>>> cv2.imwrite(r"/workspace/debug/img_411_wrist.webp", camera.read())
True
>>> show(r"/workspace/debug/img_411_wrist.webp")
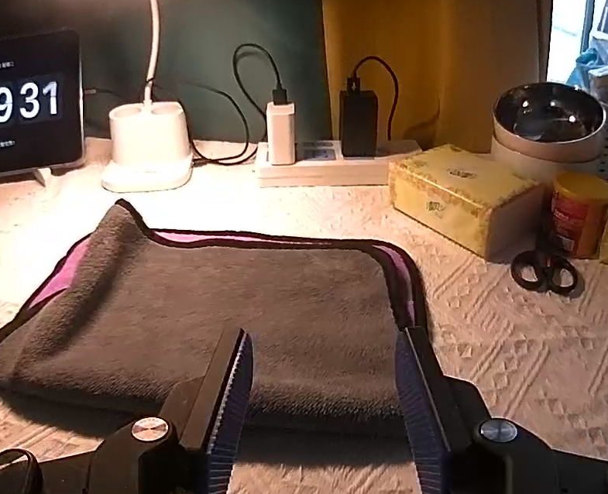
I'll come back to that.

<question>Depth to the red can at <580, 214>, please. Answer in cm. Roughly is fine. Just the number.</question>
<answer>36</answer>
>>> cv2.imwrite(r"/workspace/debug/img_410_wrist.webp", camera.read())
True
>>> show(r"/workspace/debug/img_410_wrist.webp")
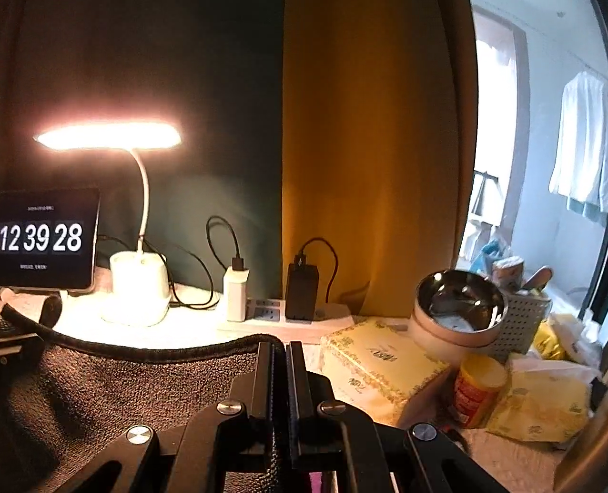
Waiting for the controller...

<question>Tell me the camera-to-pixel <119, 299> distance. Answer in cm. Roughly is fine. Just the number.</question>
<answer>37</answer>
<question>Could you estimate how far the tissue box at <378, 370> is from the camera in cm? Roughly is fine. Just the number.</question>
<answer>25</answer>
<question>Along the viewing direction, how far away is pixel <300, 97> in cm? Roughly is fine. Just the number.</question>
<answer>35</answer>
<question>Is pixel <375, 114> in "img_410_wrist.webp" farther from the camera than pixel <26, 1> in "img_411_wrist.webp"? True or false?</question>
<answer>false</answer>
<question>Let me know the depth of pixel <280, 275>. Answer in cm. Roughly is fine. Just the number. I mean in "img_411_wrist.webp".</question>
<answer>36</answer>
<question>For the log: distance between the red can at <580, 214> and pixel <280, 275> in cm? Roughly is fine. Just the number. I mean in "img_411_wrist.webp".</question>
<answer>26</answer>
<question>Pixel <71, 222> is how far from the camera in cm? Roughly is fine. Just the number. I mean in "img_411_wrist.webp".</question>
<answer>44</answer>
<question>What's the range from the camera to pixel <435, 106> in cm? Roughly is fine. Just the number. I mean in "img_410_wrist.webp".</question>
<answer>31</answer>
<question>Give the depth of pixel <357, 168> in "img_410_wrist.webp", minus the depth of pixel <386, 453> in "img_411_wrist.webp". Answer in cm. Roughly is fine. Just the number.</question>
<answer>13</answer>
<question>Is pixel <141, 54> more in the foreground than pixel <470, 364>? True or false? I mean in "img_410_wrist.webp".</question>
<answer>false</answer>
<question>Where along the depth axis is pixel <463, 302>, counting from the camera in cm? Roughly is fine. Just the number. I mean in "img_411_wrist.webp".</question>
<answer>34</answer>
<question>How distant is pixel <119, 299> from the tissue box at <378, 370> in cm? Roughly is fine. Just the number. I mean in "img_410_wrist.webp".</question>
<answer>37</answer>
